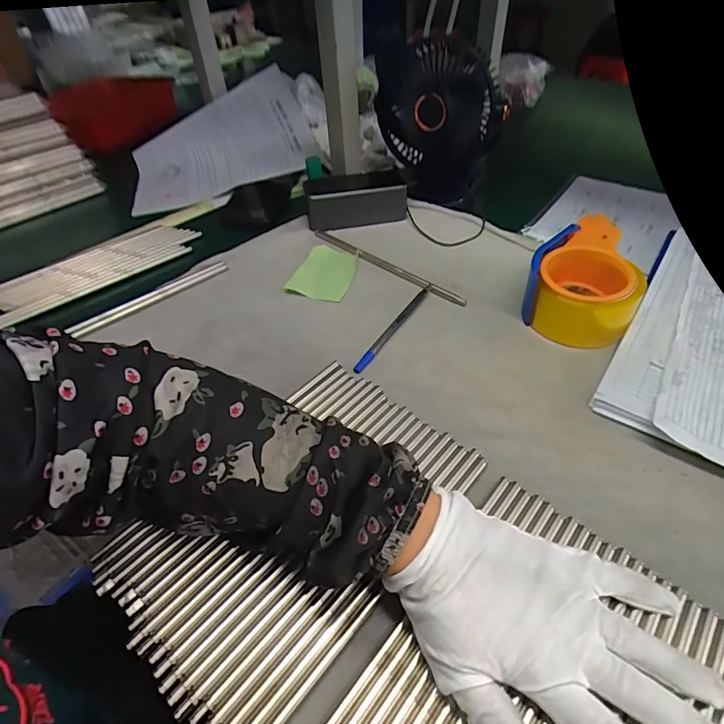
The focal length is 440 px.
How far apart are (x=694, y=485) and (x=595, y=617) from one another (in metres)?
0.145

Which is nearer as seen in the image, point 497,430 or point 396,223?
point 497,430

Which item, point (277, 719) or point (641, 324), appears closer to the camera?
point (277, 719)

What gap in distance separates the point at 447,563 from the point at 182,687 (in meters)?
0.152

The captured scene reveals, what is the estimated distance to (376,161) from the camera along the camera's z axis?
2.443 feet

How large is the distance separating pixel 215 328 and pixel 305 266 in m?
0.132

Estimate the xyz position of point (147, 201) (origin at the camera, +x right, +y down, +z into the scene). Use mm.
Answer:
(-361, -270, 749)

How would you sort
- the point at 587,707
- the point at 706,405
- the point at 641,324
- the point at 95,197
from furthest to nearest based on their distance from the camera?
the point at 95,197, the point at 641,324, the point at 706,405, the point at 587,707

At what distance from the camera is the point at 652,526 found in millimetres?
288

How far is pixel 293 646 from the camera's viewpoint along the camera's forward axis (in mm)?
242

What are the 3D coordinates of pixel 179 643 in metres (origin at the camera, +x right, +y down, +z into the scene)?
(-0.101, 0.155, 0.245)

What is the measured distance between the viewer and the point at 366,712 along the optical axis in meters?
0.220

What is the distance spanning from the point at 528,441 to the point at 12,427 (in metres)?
0.314

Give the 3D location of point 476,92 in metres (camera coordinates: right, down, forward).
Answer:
(0.146, -0.345, 0.568)

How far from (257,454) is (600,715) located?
0.197 meters

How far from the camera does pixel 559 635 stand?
8.64 inches

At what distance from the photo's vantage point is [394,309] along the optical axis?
1.472 ft

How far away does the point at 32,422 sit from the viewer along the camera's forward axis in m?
0.183

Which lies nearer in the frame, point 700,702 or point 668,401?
point 700,702

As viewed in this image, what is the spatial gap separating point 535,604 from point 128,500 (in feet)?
0.686

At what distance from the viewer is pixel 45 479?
18.6cm

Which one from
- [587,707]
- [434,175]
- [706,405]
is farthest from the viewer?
[434,175]

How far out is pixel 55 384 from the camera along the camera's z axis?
0.189 meters
